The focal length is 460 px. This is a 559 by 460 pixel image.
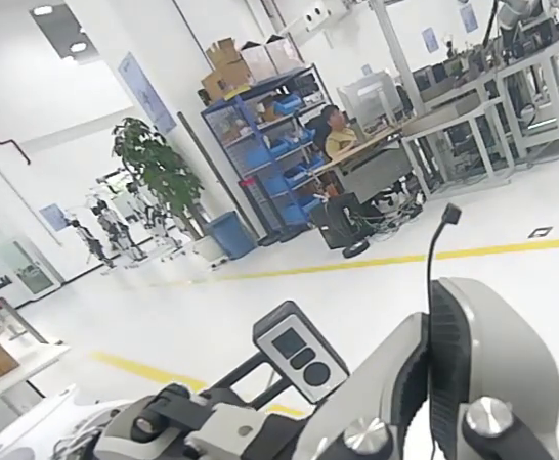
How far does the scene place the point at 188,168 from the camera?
20.092ft

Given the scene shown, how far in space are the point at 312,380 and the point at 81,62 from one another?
8083 mm

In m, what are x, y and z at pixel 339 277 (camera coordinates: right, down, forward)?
(0.483, 0.380, 3.588)

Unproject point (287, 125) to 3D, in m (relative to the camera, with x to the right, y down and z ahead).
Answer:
(0.165, -1.089, 5.390)

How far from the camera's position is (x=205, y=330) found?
3.960 metres

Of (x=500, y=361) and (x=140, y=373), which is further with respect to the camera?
(x=140, y=373)

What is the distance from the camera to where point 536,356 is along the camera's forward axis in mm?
86

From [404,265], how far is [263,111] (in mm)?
2908

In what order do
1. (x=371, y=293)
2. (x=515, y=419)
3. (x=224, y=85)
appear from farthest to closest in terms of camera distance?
(x=224, y=85)
(x=371, y=293)
(x=515, y=419)

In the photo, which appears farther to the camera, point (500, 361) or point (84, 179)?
point (84, 179)

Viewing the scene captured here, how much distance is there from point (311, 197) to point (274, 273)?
1.095 meters

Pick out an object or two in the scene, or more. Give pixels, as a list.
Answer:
- zip tie (452, 213)

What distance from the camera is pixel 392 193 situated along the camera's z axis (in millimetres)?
4315

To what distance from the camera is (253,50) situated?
5650 mm

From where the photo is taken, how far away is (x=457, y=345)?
3.81 inches

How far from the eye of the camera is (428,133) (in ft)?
12.551

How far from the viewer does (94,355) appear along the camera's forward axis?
4.773 metres

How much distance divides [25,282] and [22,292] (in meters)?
0.157
